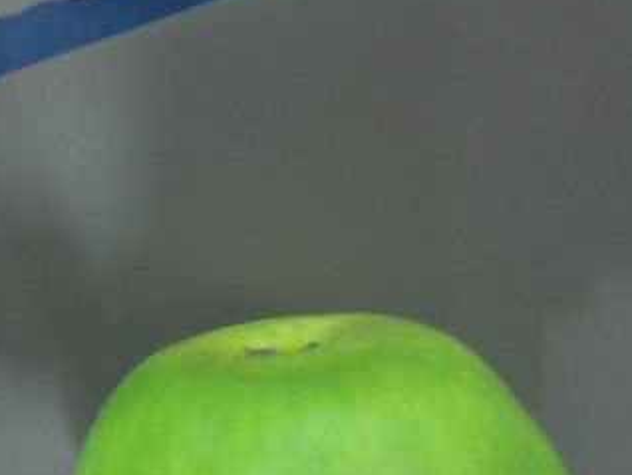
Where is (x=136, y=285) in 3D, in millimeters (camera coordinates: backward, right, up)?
(-174, -34, -9)

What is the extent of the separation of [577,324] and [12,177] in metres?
0.112

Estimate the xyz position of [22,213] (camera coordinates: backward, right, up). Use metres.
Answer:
(-0.169, -0.055, 0.004)

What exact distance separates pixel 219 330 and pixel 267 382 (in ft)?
0.136

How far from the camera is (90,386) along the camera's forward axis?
17.7 centimetres

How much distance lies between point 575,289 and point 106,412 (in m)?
0.092

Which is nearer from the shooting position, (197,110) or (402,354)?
(402,354)

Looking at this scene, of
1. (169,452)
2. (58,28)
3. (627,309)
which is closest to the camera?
(169,452)

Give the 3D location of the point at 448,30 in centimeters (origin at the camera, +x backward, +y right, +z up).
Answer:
(-16.9, 2.4, 3.8)

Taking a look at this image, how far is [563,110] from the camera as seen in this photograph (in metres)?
0.174

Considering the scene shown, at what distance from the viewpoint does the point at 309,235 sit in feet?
0.574

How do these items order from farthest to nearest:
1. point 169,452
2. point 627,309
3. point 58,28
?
point 627,309 > point 58,28 > point 169,452

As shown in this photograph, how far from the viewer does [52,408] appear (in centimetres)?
17.8

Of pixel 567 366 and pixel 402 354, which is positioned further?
pixel 567 366

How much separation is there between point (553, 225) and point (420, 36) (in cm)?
4.4

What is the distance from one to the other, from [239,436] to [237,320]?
0.168ft

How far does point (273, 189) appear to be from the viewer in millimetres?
172

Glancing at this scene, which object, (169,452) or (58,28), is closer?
(169,452)

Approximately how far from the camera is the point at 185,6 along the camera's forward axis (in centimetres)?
16.4

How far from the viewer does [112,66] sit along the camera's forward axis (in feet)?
0.542

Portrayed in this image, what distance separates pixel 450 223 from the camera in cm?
17.7

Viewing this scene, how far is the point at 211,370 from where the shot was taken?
141 millimetres
